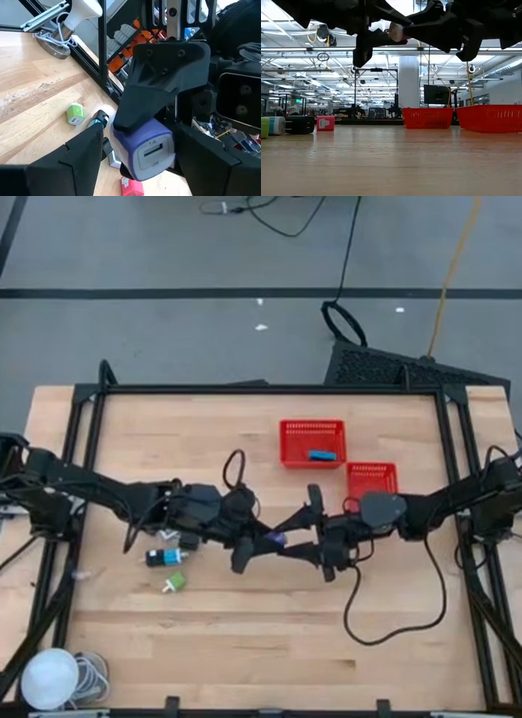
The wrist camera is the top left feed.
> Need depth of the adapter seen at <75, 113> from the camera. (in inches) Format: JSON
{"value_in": 13.3}
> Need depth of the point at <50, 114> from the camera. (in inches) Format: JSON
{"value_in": 12.6}
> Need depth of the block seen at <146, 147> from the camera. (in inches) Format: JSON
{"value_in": 3.7}
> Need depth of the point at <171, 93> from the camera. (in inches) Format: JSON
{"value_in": 4.6}
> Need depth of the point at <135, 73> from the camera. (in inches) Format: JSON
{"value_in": 5.3}
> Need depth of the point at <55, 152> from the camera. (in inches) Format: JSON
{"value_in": 2.6}
